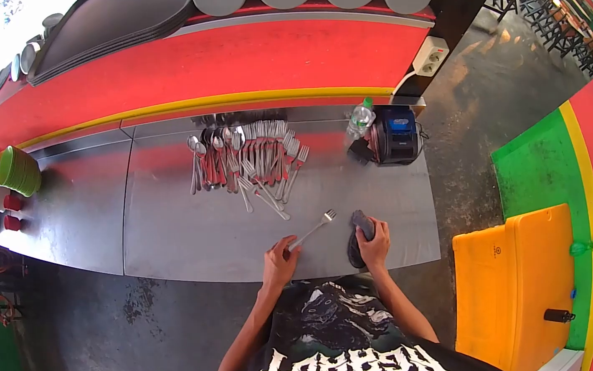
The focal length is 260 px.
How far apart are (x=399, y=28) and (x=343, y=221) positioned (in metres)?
0.521

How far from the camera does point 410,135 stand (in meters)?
0.695

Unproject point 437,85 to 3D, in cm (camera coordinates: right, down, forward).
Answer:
(115.4, -82.1, 176.7)

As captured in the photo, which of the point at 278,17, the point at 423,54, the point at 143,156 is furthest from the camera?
the point at 143,156

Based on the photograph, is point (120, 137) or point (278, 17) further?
point (120, 137)

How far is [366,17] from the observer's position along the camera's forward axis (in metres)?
0.432

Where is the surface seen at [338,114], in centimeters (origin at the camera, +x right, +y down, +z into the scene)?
(14.1, -24.1, 83.6)

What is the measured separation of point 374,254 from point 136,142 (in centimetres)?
85.2

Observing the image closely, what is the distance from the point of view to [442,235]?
4.916ft

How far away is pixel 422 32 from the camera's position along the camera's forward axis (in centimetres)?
46.4

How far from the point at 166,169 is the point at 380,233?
0.663 m

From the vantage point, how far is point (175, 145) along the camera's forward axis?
747 mm

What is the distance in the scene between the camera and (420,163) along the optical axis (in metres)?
0.750

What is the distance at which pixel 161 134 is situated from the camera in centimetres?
76.8

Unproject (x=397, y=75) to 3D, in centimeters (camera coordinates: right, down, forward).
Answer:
(28.0, -30.6, 63.0)

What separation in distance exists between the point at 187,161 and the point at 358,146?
521 millimetres

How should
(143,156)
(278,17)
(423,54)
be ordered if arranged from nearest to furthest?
(278,17) → (423,54) → (143,156)

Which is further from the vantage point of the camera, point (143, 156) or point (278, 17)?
point (143, 156)

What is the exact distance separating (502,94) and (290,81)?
236.1cm

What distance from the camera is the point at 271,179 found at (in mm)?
730

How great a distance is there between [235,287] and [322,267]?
0.841m

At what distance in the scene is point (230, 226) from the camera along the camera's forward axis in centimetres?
70.7
